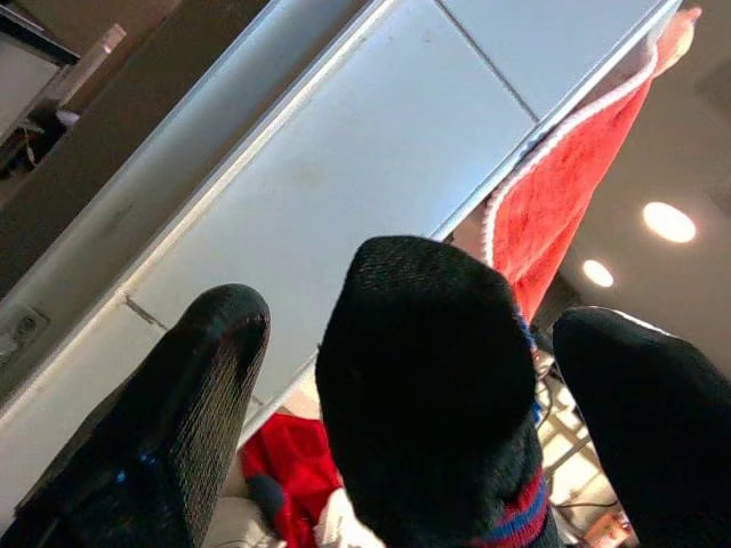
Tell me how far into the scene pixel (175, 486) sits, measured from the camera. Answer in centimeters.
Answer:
approx. 6.1 centimeters
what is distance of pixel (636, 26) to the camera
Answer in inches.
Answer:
approx. 11.8 inches
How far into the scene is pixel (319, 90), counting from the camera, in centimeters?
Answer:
approx. 27.0 centimeters
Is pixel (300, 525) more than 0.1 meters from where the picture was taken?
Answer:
yes
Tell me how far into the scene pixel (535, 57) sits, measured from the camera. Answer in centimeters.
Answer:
approx. 29.4 centimeters
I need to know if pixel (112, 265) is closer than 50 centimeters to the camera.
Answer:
yes
